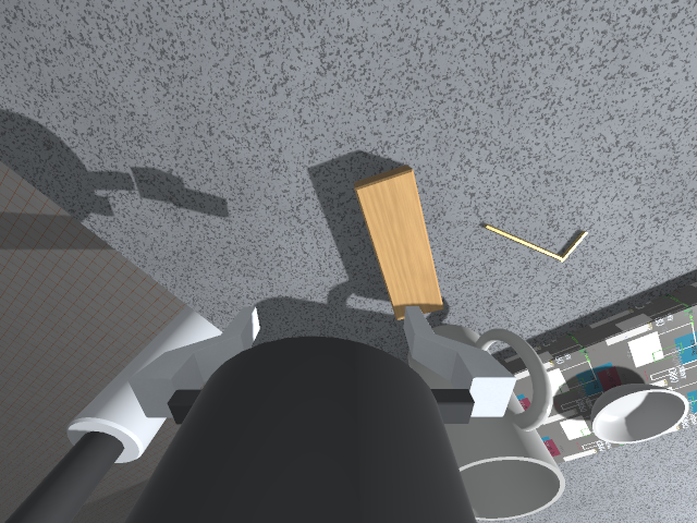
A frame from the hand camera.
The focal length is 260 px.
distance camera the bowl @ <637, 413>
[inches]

10.2 inches.

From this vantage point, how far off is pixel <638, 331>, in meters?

0.224 meters.

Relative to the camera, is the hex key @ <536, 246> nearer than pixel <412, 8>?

No.

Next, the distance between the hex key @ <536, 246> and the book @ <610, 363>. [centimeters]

14.1 centimeters.

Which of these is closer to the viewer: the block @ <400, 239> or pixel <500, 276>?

The block @ <400, 239>.

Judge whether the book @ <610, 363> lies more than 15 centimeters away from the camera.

Yes.

